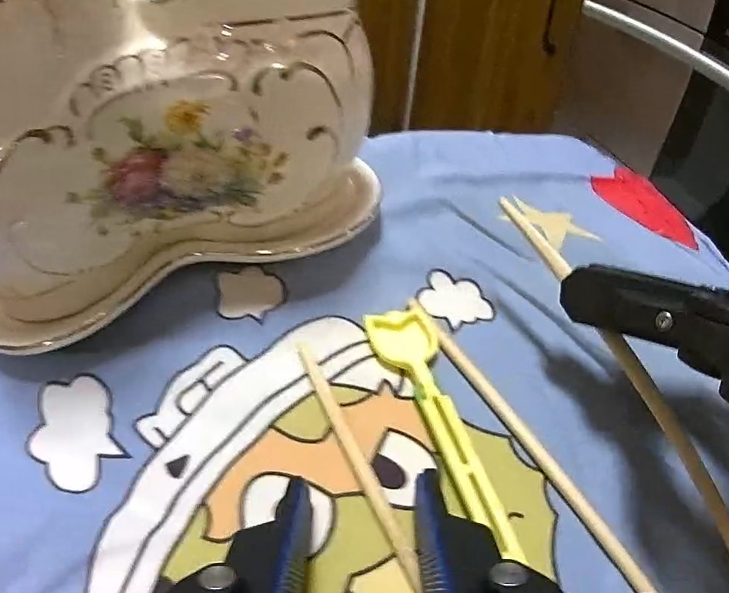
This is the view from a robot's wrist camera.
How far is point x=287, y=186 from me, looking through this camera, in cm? About 15.5 cm from the camera.
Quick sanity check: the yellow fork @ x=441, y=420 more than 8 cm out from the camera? yes
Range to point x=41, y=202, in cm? Estimated at 10.7 cm.
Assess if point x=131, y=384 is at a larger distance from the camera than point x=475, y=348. no
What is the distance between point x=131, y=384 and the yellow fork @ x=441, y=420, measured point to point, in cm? That's roughly 10.9 cm.
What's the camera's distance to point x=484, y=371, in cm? Close to 16.4 cm.
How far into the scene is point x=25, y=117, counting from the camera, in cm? About 9.1 cm.
